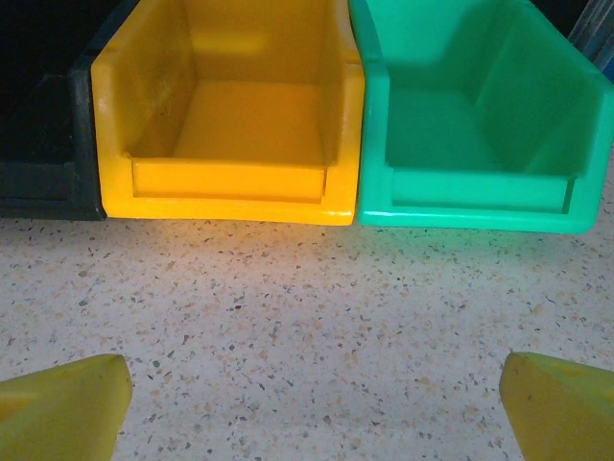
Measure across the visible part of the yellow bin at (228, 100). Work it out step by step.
True span ≈ 11.9 cm
Opposite edges: (95, 112), (361, 112)
Span in the image = 361 - 95 = 266 px
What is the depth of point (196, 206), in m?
0.178
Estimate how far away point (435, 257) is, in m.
0.208
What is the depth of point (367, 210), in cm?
18.0
